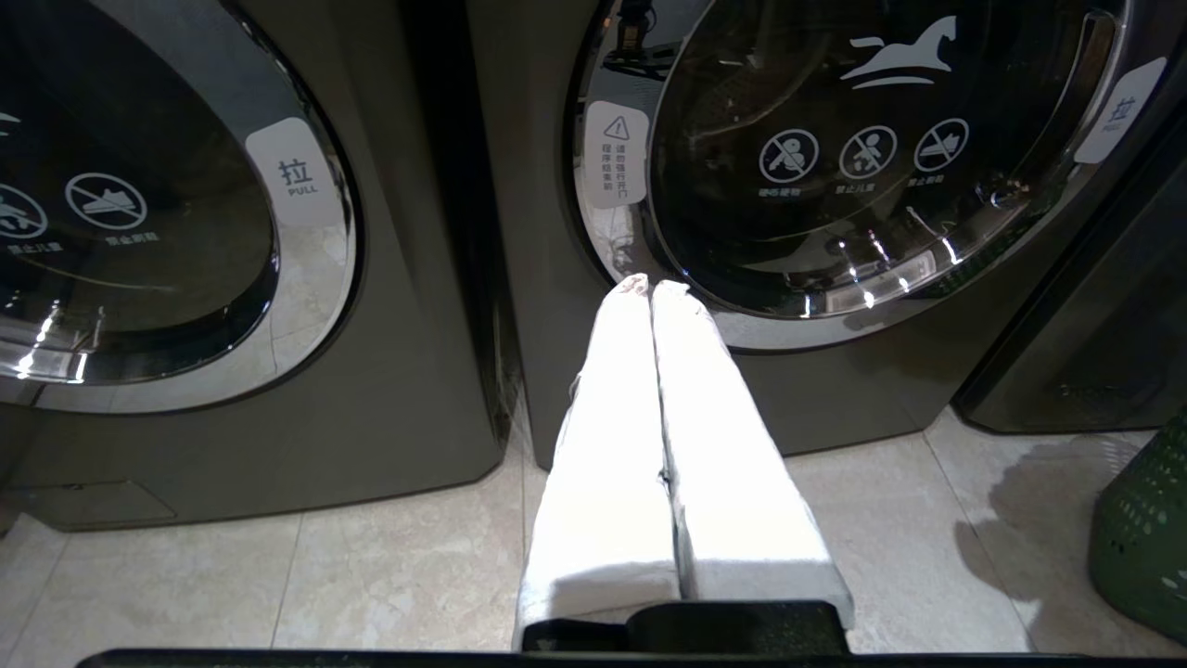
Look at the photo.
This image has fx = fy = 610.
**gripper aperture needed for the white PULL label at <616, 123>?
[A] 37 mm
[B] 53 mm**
[B]

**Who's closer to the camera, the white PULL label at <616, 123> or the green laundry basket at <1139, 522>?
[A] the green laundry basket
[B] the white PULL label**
[B]

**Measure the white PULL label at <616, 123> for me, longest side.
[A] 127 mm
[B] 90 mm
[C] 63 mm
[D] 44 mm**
[B]

